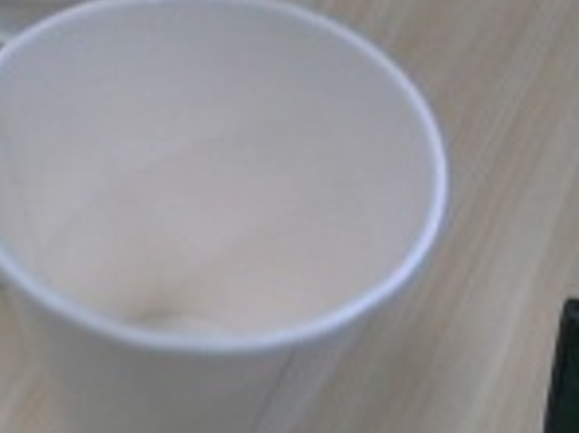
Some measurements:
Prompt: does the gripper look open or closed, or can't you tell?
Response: you can't tell, since there's only a dark piece at the right edge and no clear pair of fingers.

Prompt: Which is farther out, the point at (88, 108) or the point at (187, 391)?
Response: The point at (88, 108)

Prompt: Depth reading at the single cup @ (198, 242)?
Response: 9.0 in

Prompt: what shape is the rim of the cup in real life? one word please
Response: round

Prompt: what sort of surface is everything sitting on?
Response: it's a light surface with a wood grain pattern.

